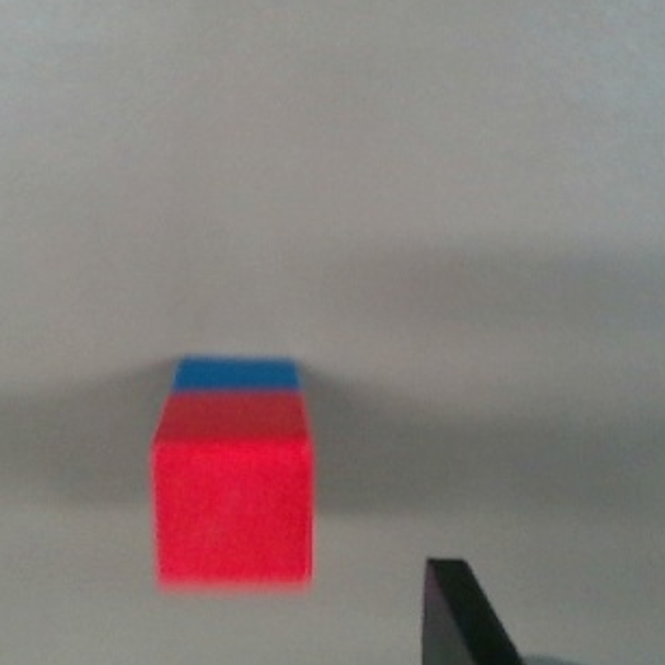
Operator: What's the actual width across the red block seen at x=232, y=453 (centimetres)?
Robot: 4.8 centimetres.
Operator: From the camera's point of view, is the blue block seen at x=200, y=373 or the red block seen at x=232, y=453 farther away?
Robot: The blue block.
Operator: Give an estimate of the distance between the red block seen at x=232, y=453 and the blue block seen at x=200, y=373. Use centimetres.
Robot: 7.6 centimetres.
